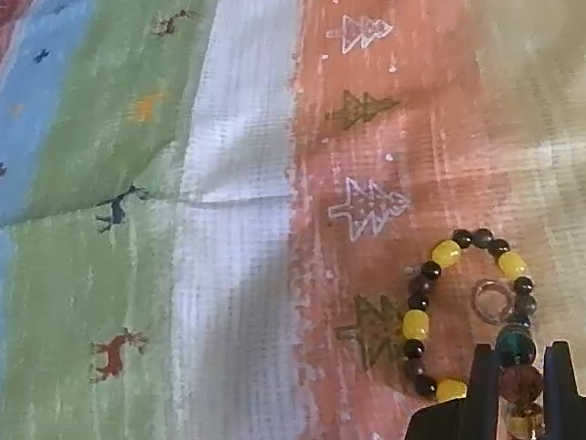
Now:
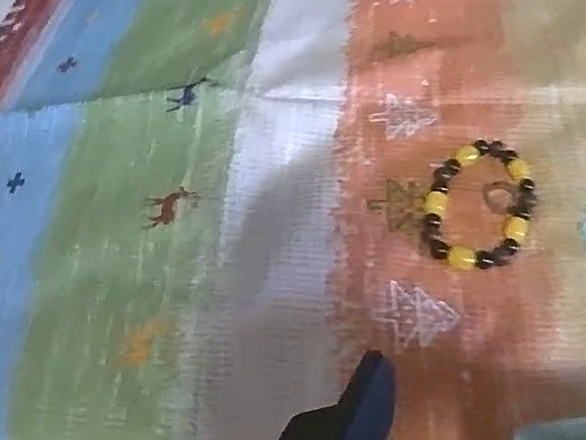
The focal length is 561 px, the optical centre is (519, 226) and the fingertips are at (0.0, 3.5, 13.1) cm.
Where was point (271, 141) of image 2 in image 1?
[215, 260]
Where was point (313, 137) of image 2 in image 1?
[264, 248]
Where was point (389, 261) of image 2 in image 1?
[368, 409]
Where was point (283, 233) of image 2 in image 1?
[242, 382]
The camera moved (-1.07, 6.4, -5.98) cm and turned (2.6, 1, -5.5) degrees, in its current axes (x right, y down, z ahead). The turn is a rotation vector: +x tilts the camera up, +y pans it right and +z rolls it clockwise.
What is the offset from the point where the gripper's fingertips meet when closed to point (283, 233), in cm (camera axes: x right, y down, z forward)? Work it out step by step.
Same point in image 1: (242, 382)
Lens distortion: too large to triangulate
Estimated depth: about 27.8 cm
Right of the camera: about -12.4 cm
Down from the camera: about 0.3 cm
From the fingertips = (right, down, depth) - fingertips = (-12.4, 0.3, 27.8) - (0.0, 3.5, 13.1) = (-12.4, -3.2, 14.7) cm
Is that point where the fingertips would close? no
